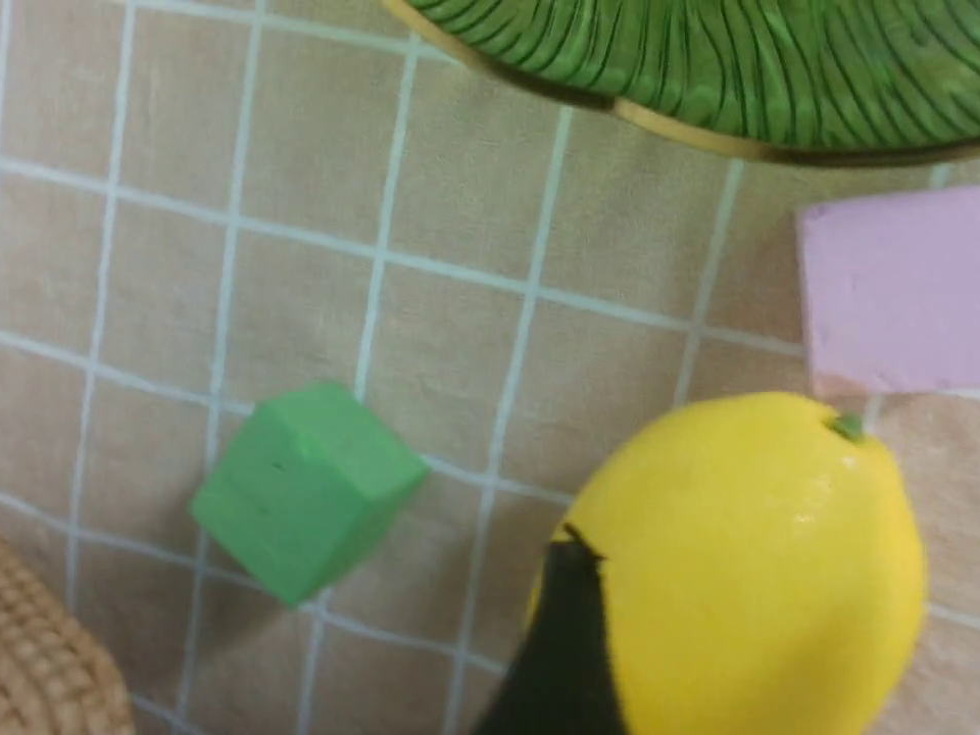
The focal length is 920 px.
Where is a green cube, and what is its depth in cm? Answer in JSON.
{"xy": [304, 491], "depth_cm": 20.5}
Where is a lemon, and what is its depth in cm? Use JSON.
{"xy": [765, 551], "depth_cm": 15.3}
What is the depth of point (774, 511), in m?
0.154
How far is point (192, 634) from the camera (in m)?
0.263
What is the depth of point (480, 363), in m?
0.224
